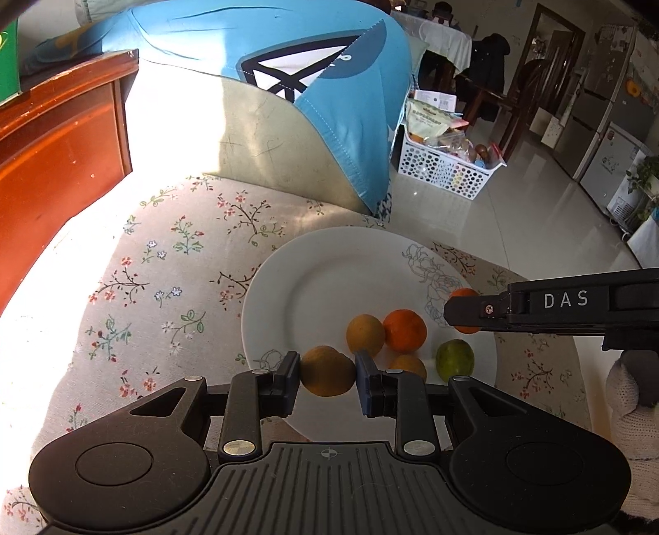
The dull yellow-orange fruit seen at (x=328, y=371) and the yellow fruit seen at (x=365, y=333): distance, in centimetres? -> Approximately 7.3 cm.
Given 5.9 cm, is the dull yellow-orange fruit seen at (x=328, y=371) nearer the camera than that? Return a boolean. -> False
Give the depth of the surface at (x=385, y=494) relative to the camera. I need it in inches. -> Approximately 1.9 in.
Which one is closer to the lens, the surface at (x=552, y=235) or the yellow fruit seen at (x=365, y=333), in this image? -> The yellow fruit seen at (x=365, y=333).
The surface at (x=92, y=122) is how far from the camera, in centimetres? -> Approximately 22.3 cm.
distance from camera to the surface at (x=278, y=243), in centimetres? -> Approximately 27.5 cm.
